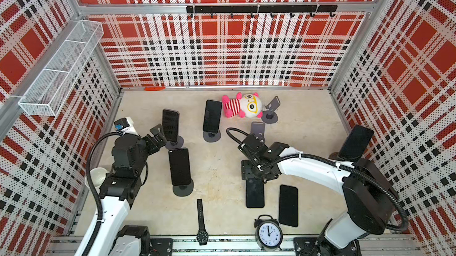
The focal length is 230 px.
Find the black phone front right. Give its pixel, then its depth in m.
(288, 197), 0.855 m
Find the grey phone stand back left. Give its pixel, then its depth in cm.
(179, 144), 101.3 cm
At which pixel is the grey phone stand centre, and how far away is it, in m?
(257, 127), 0.961 m
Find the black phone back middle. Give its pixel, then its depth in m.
(213, 110), 0.946 m
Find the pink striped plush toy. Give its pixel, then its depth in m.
(250, 105), 1.058 m
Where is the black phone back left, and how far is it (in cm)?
(171, 118), 92.4 cm
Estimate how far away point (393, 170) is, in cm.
85.7
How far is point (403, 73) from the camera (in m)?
0.807
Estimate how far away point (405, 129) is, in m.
0.801
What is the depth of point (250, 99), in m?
1.082
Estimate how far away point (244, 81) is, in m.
1.276
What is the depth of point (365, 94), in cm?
101.0
